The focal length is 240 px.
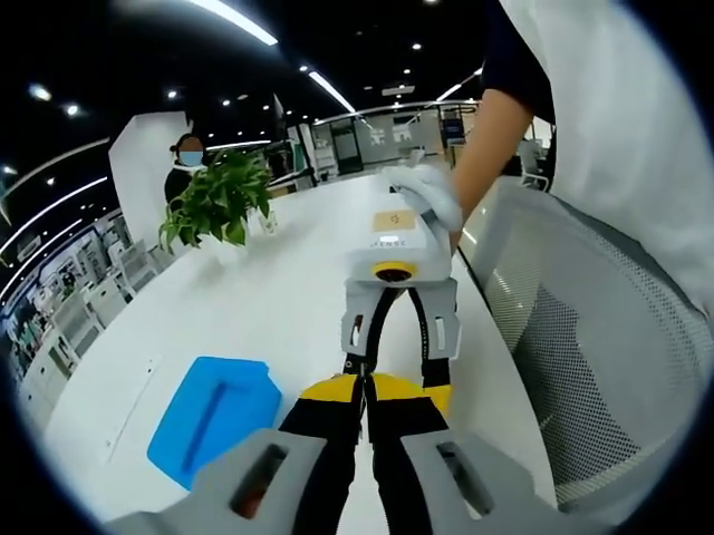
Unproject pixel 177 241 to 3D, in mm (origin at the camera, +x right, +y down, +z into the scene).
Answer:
(-2172, -317, 2145)

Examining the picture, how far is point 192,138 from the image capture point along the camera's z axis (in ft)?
3.804

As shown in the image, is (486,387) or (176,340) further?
(176,340)

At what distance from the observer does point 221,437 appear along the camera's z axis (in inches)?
7.07

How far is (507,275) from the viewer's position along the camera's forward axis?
31.1 cm

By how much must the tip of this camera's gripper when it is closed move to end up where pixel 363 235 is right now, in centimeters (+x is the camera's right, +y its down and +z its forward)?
(-0.3, -7.8, 2.2)

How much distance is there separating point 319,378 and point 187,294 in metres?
0.529

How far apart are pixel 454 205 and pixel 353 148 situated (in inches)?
218.76

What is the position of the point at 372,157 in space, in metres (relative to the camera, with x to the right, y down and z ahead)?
(0.232, -2.576, 5.071)

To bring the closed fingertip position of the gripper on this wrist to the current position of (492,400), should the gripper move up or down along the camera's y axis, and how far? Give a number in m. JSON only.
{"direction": "down", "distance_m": 0.070}

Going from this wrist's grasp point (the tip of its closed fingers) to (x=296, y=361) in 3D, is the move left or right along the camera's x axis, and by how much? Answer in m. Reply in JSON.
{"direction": "left", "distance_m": 0.089}

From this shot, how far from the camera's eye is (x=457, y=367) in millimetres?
225

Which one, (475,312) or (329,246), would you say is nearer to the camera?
(475,312)

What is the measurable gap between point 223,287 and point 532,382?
2.124 ft

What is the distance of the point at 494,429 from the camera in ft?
0.492

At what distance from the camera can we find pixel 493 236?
332mm

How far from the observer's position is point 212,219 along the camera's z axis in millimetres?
529

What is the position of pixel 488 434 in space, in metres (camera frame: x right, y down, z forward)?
(0.112, 0.148, 0.149)

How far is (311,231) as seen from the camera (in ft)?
2.431

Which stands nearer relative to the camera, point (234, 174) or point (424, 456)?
point (424, 456)

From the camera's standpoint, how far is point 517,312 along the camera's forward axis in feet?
0.909

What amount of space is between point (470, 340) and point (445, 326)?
0.368 feet

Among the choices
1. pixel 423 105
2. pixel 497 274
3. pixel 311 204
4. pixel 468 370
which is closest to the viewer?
pixel 468 370

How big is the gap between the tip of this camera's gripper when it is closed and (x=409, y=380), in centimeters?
13.6

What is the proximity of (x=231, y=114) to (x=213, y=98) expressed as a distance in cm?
76.3

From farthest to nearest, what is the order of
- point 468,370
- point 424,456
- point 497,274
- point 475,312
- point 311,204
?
point 311,204 → point 497,274 → point 475,312 → point 468,370 → point 424,456

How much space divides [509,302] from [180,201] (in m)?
0.858
